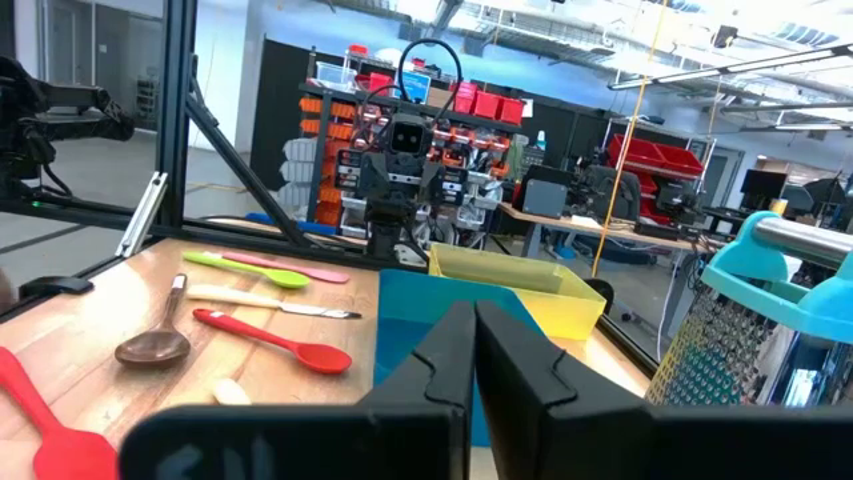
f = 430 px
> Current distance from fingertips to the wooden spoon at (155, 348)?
38.3 cm
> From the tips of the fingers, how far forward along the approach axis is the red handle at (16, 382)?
17.4 cm
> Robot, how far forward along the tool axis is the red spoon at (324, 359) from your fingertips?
27.1 cm
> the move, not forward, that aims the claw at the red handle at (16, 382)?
32.6 cm to the left, 15.9 cm down
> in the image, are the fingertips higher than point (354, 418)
yes
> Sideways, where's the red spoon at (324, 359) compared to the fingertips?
11.6 cm to the left
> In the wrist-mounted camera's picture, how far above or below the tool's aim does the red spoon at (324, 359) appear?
20.7 cm down
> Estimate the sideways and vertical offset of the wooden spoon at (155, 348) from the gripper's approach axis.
25.6 cm to the left, 16.8 cm down
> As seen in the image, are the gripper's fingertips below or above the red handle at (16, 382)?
above
